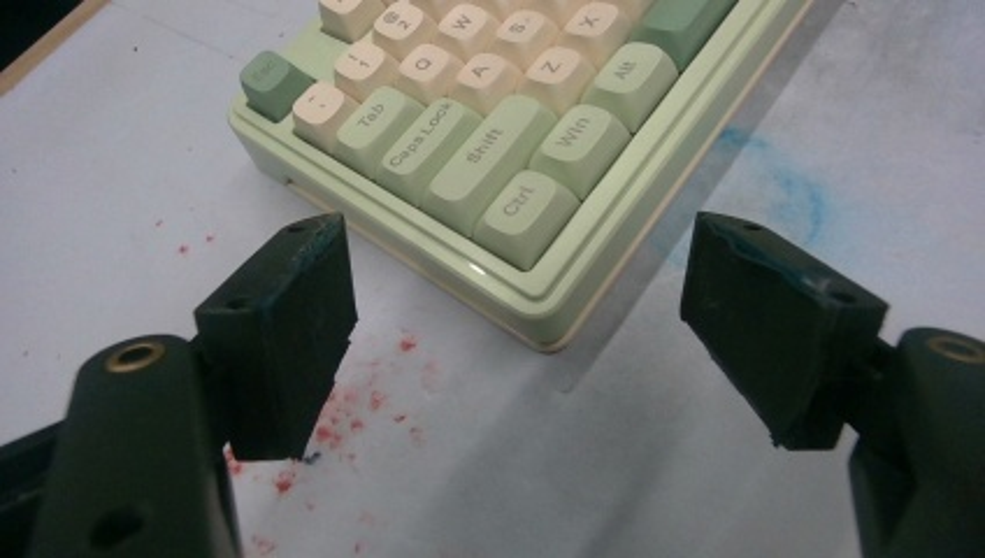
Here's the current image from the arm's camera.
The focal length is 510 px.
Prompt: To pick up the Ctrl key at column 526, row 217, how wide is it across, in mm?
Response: 22 millimetres

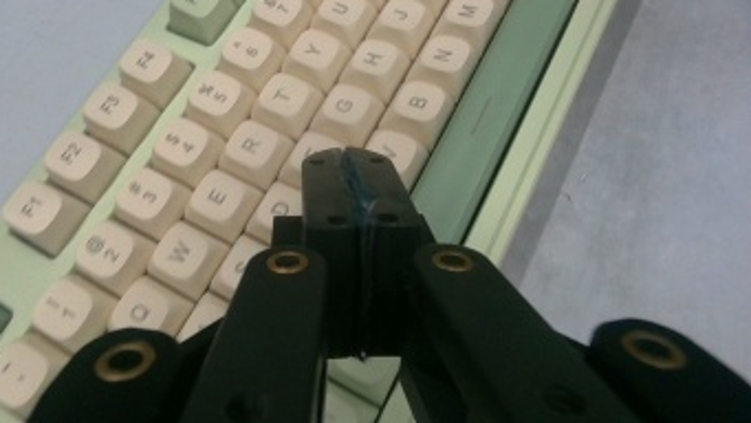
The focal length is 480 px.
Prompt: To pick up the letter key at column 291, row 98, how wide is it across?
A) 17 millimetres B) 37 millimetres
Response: A)

